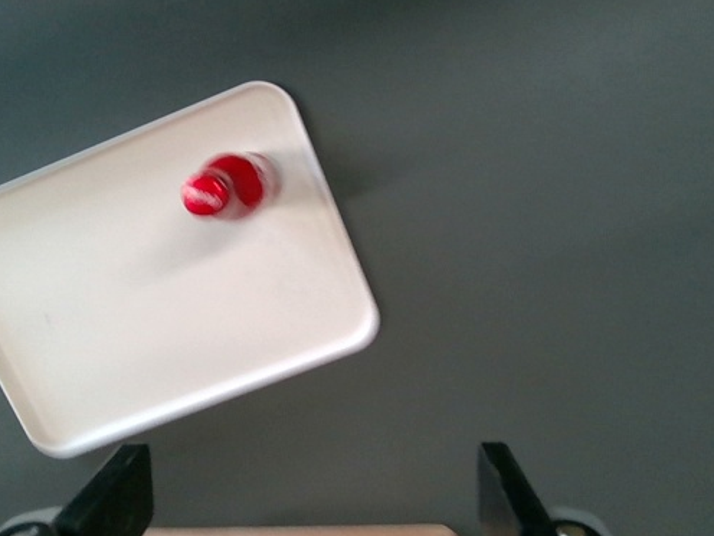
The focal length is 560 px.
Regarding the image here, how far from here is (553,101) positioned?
510 mm

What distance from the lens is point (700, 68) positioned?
508mm

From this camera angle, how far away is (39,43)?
1.613ft

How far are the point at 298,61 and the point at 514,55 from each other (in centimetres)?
19.6

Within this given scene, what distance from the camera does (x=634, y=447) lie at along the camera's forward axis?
1.891 ft

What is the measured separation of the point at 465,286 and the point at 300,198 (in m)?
0.180

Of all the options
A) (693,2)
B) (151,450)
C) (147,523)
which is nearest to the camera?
(147,523)

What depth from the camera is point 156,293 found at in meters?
0.535

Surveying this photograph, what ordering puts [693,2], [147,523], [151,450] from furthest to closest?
[151,450], [693,2], [147,523]

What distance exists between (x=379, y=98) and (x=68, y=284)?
0.348m

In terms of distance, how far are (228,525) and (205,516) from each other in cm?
2.6

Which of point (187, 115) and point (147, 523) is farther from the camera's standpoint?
point (187, 115)

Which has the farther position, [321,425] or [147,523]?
[321,425]

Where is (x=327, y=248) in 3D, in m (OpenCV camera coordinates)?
(-0.028, -0.019, 0.530)

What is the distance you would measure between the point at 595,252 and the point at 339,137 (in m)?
0.268

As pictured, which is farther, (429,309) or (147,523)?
(429,309)

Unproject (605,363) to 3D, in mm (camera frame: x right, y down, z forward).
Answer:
(248, 96, 558)

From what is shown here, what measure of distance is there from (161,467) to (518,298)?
0.402m

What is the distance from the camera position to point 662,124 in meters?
0.516

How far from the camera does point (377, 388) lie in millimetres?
558

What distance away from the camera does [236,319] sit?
0.542 m

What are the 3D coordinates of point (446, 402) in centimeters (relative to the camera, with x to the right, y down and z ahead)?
(9.0, 13.6, 56.3)

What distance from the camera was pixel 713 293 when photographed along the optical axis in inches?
21.55
